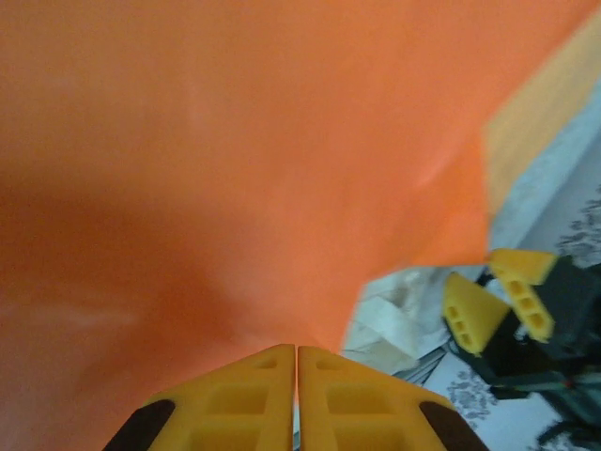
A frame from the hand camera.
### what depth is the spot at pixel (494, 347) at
Looks like 11.5 inches.

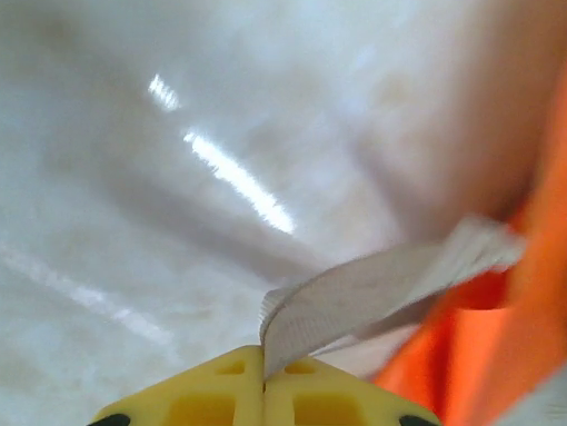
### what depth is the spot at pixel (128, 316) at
Looks like 6.0 inches.

